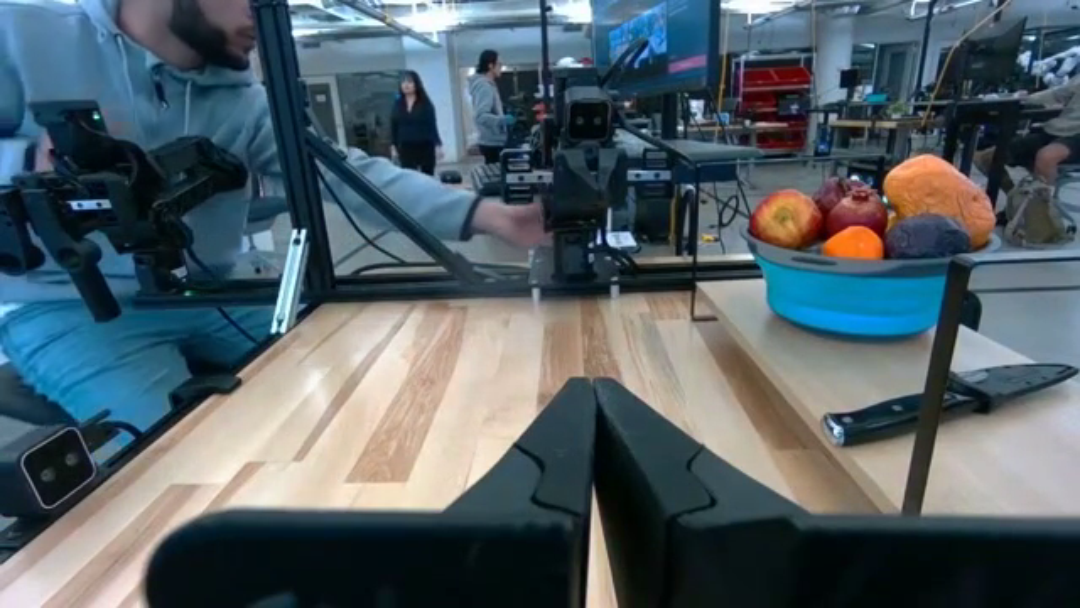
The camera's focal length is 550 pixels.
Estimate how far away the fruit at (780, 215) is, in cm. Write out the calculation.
Actual span ~ 5.9 cm
Opposite edges: (757, 208), (821, 230)
Span in pixels = sqrt((821 - 757)**2 + (230 - 208)**2) = 68 px
Depth = focal length * actual span / span in pixels = 550 * 5.9 / 68 = 47.7 cm
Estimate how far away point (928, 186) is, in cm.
46.2
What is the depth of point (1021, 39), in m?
3.054
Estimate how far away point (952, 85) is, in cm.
328.1
